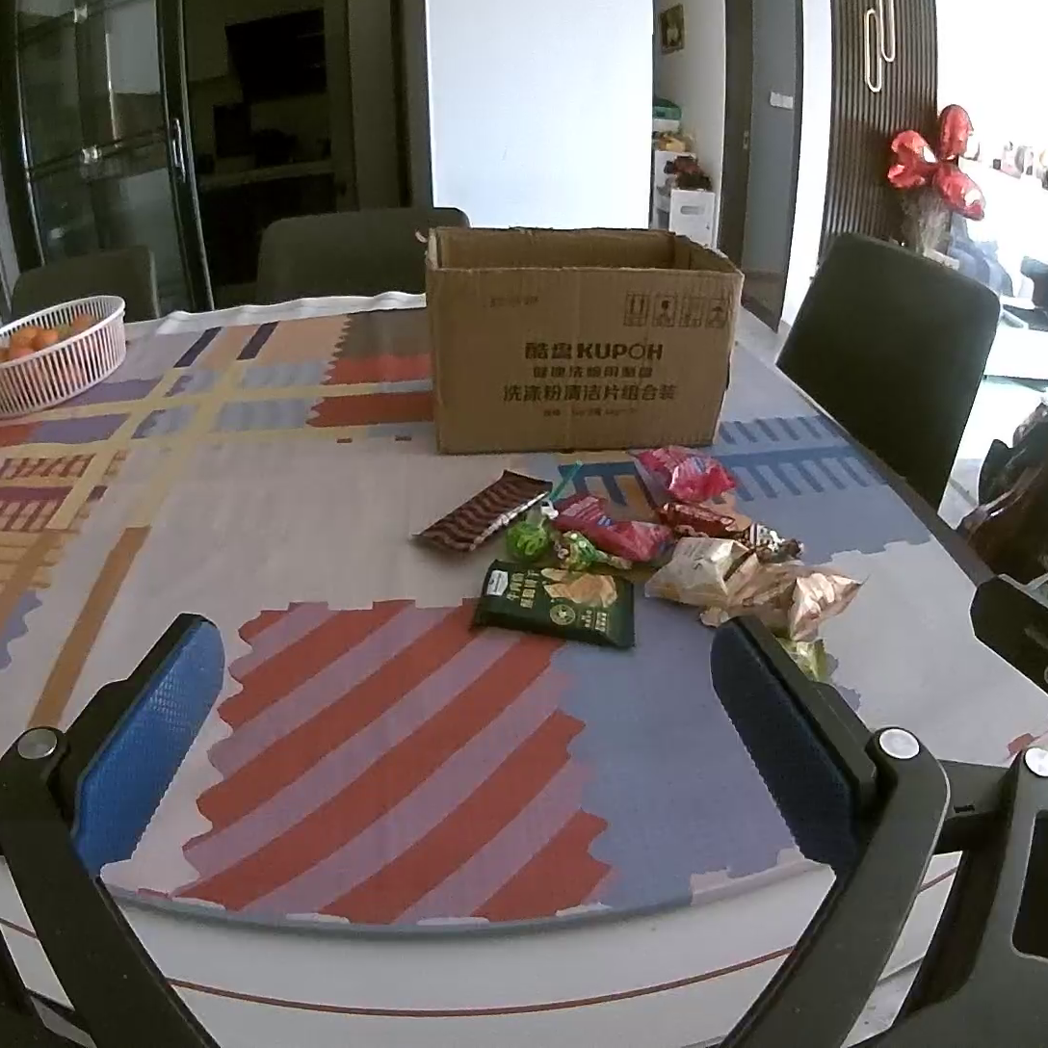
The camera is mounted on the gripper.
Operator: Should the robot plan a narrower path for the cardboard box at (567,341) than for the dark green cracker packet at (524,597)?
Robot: no
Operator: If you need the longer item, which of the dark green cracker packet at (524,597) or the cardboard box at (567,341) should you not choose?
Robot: the dark green cracker packet
